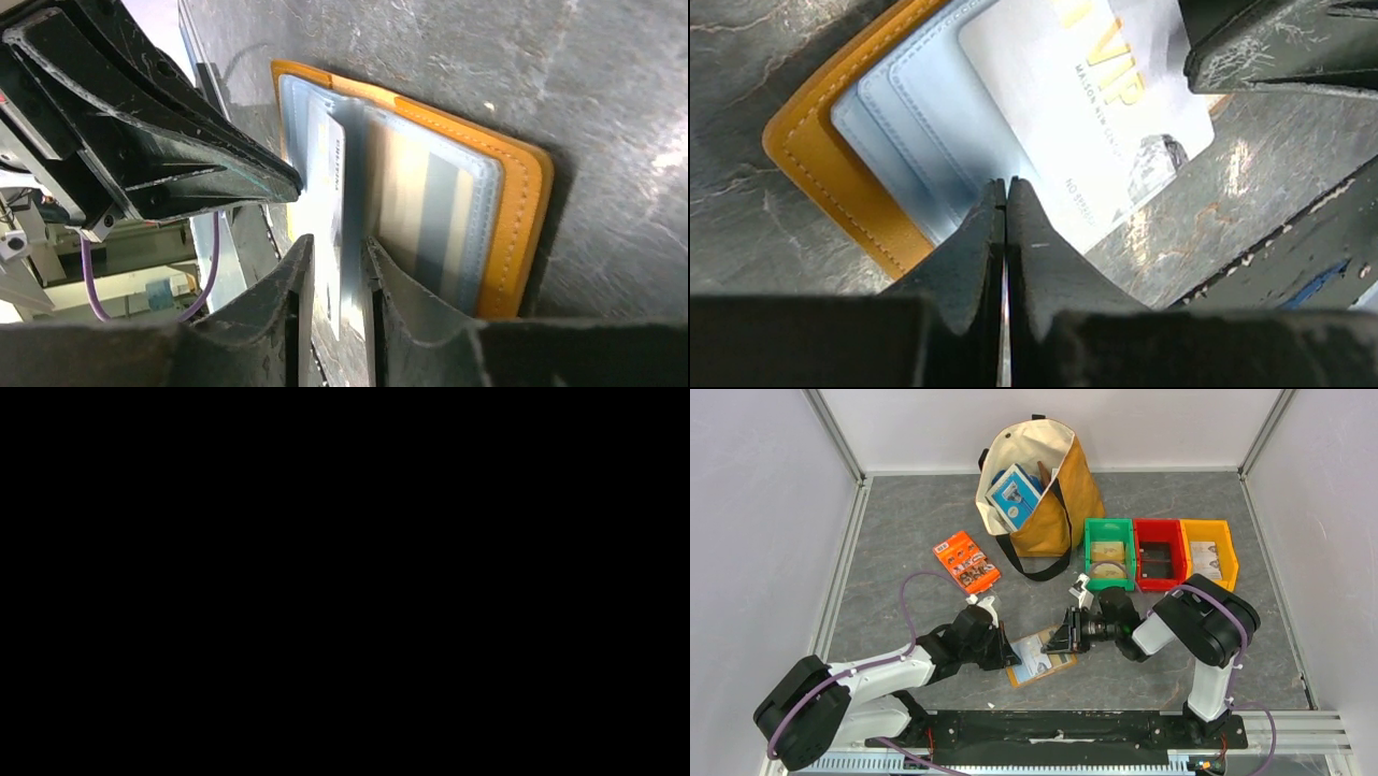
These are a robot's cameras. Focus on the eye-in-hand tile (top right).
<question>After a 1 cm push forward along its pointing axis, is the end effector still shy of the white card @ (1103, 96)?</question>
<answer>Yes.</answer>
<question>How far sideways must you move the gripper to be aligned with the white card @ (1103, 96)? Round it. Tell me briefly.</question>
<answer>To be in line with the white card @ (1103, 96), the fingertips should slide 1 in right.</answer>
